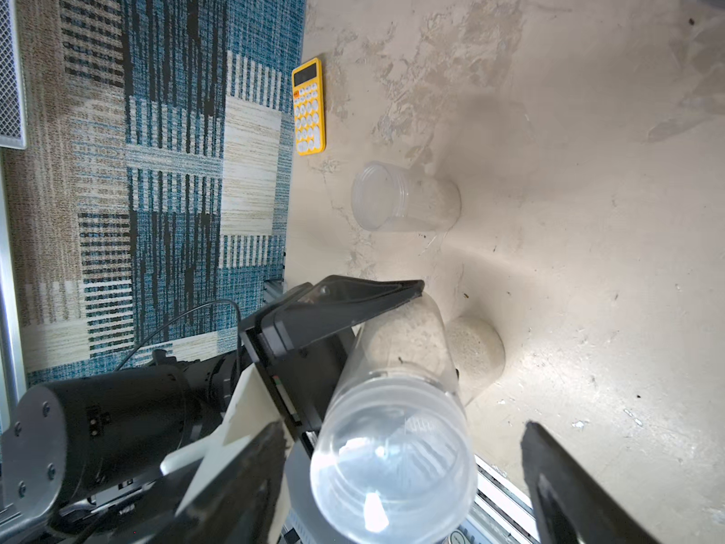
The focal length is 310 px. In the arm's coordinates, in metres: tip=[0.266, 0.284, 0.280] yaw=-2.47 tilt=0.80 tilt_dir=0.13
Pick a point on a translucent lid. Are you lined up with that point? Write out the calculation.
Translucent lid: pixel (395, 477)
Going straight down, the gripper lands at: (411, 439)
Offset right in the image ~ -0.005 m
Offset up in the image ~ -0.014 m
Image right, in the arm's axes = (cos(yaw), sin(yaw)) = (cos(-2.47), sin(-2.47)) = (-0.783, -0.622)
Image up, in the arm's axes = (-sin(yaw), cos(yaw)) = (0.622, -0.783)
Move = offset right * image right + offset up * image up = -0.005 * (-0.783, -0.622) + (-0.014) * (0.622, -0.783) = (-0.005, 0.014) m
Goal = tip + move = (0.266, 0.284) + (-0.005, 0.014) = (0.261, 0.298) m
Distance to move = sqrt((-0.005)**2 + 0.014**2) = 0.015 m
Lined up (within 0.02 m)? 0.015 < 0.02, so yes
